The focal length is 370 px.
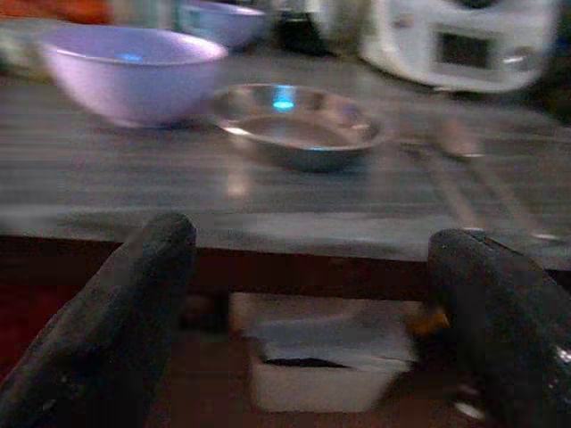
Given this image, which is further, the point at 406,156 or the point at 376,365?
the point at 376,365

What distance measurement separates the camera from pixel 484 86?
549 millimetres

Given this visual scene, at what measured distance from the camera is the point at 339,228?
0.22 metres

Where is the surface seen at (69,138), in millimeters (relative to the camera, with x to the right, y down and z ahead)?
(-161, -55, 265)

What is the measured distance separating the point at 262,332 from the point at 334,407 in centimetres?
32.2

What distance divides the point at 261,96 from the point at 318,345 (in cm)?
53.1

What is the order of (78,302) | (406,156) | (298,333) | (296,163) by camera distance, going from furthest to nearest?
(298,333)
(406,156)
(296,163)
(78,302)

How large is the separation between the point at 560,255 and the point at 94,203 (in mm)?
294

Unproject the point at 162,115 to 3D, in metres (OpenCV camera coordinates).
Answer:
(-0.098, -0.077, 0.283)

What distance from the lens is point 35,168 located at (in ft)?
0.75

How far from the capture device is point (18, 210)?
0.643ft

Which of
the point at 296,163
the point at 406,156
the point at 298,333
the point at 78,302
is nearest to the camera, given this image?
the point at 78,302

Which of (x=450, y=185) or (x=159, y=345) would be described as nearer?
(x=159, y=345)

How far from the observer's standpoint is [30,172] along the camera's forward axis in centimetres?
22.6

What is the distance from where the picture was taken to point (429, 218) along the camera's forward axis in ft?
0.80

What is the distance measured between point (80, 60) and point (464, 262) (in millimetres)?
266

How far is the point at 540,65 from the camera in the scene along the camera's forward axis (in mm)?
557

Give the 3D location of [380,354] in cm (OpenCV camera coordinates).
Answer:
(18.6, 28.2, 71.3)

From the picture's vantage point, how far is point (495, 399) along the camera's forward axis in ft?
0.22

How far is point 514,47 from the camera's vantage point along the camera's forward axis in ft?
1.82

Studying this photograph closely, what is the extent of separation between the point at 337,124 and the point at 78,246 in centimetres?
23.4

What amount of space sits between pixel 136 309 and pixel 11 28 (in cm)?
41.0

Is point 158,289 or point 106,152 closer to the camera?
point 158,289
